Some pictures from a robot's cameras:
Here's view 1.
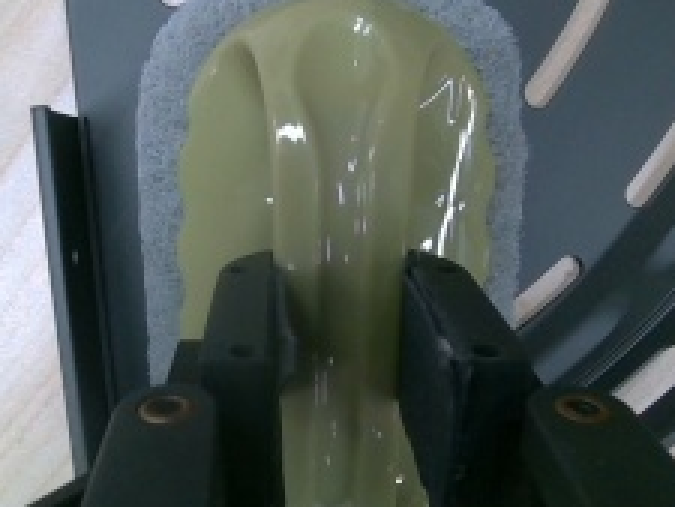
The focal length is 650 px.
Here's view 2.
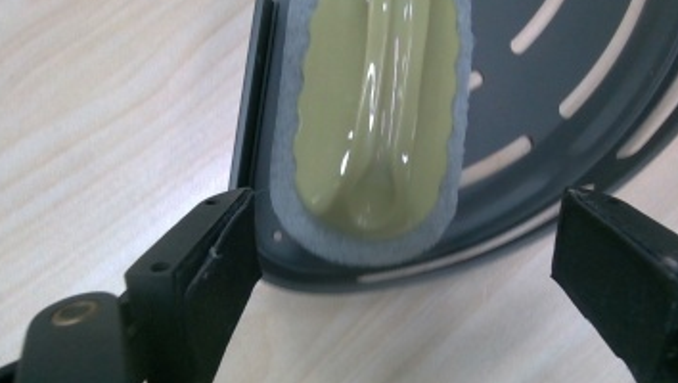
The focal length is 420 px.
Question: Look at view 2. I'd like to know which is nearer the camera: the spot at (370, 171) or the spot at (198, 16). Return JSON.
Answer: {"answer": "spot at (370, 171)"}

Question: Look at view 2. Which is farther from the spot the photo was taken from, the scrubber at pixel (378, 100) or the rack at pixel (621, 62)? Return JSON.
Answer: {"answer": "rack"}

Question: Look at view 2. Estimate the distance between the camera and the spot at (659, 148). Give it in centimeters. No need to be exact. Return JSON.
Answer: {"answer_cm": 16}

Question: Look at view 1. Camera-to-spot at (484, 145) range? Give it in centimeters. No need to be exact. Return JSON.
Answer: {"answer_cm": 12}

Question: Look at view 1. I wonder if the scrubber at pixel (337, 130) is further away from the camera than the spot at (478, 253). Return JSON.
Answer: {"answer": false}

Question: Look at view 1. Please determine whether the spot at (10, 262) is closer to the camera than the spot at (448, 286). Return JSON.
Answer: {"answer": false}

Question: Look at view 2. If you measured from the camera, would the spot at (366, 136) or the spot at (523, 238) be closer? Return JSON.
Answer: {"answer": "spot at (366, 136)"}

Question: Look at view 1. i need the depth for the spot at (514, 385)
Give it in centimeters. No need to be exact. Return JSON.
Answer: {"answer_cm": 8}

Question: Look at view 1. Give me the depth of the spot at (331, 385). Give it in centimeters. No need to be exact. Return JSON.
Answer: {"answer_cm": 10}

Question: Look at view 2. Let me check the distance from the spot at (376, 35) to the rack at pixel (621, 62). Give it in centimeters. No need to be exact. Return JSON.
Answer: {"answer_cm": 15}

